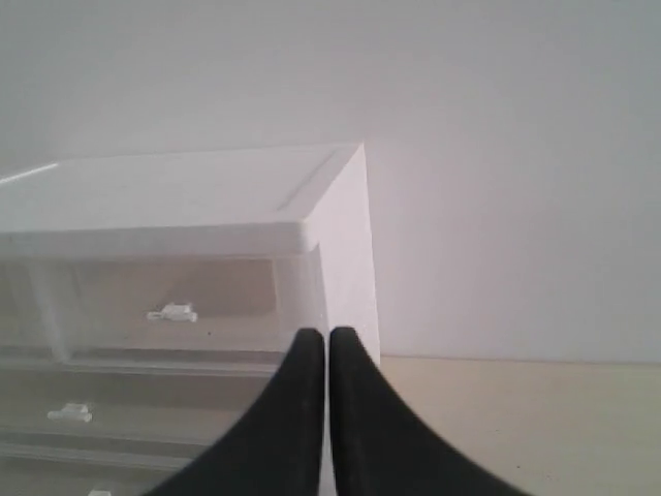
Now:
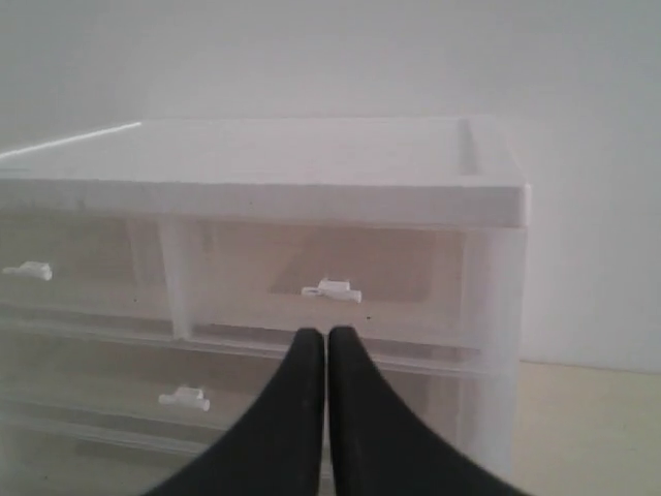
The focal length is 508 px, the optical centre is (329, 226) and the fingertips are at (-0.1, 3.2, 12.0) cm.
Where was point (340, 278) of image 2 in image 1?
[184, 302]
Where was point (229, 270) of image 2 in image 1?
[95, 301]
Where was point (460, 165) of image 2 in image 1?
[282, 200]
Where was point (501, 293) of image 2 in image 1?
[308, 306]
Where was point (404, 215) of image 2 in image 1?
[217, 248]
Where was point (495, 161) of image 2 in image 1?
[306, 195]
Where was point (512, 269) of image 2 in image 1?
[314, 286]
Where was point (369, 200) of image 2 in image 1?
[189, 238]
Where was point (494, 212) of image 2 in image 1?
[282, 242]
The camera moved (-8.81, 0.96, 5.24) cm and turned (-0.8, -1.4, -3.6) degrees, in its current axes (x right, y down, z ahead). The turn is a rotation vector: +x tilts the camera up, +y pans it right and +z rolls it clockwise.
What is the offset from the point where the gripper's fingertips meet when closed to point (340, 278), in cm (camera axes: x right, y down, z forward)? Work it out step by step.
Same point in image 1: (184, 302)
Lens distortion: small
Without the rotation = (184, 302) rotated by (0.8, 1.4, 3.6) degrees = (193, 286)
Disparity in x = 193 - 340 = -147 px
Pixels from centre = 193 - 329 = -136 px
Depth = (focal length * move right - pixels from centre * move ahead) / disparity = (508 * (-8.81) - (-136) * 5.24) / (-147) = (-4475.48 - (-712.64)) / (-147) = -3762.84 / (-147) = 25.6 cm
Right of the camera = (x - centre x) * depth / focal length = (340 - 329) * 25.6 / 508 = 0.6 cm
Down from the camera = (y - centre y) * depth / focal length = (278 - 226) * 25.6 / 508 = 2.6 cm
From the fingertips = (right, down, depth) - fingertips = (0.6, 2.6, 25.6) - (-0.1, 3.2, 12.0) = (0.7, -0.6, 13.6) cm
Between the fingers? no
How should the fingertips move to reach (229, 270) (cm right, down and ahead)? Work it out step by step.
Same point in image 1: (95, 301)
Lens distortion: small
Without the rotation = (95, 301) rotated by (0.8, 1.4, 3.6) degrees = (106, 279)
Disparity in x = 106 - 229 = -123 px
Pixels from centre = 106 - 329 = -223 px
Depth = (focal length * move right - pixels from centre * move ahead) / disparity = (508 * (-8.81) - (-223) * 5.24) / (-123) = (-4475.48 - (-1168.52)) / (-123) = -3306.96 / (-123) = 26.9 cm
Right of the camera = (x - centre x) * depth / focal length = (229 - 329) * 26.9 / 508 = -5.3 cm
Down from the camera = (y - centre y) * depth / focal length = (270 - 226) * 26.9 / 508 = 2.3 cm
From the fingertips = (right, down, depth) - fingertips = (-5.3, 2.3, 26.9) - (-0.1, 3.2, 12.0) = (-5.2, -0.9, 14.9) cm
Between the fingers? no
